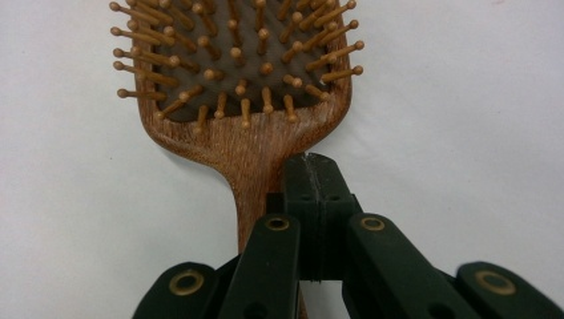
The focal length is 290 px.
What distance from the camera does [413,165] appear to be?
0.403 ft

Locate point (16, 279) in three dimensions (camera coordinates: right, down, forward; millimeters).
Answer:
(-104, 47, 113)

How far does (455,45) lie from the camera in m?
0.130

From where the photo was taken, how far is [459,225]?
12.0cm

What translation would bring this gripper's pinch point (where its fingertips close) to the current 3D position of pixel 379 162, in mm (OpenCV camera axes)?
(33, -7, 10)

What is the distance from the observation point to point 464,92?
0.127 meters

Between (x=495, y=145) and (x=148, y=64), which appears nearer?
(x=148, y=64)

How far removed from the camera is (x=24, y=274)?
0.372 ft

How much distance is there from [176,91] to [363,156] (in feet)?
0.256

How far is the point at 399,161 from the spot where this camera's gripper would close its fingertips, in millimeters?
44

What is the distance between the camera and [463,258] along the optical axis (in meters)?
0.119

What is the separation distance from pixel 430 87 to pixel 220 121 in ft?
0.308

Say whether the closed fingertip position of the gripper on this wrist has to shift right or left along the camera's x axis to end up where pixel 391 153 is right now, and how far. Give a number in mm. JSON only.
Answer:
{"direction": "right", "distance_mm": 38}

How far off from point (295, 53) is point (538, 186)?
4.66 inches

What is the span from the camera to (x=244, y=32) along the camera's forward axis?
0.098 meters

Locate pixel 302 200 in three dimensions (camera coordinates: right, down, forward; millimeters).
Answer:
(6, 11, 76)

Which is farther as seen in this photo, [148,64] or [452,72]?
[452,72]

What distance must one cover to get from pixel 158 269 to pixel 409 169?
111 mm

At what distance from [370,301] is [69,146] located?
0.419 feet

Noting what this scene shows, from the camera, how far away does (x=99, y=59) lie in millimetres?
125

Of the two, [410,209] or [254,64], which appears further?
[410,209]

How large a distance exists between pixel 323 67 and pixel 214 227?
7.5 centimetres

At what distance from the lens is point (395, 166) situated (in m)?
0.123

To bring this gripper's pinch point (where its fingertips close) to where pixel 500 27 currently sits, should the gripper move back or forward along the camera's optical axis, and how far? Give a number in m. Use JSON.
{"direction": "forward", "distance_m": 0.019}

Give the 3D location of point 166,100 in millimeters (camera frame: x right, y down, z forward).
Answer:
(-38, -20, 97)
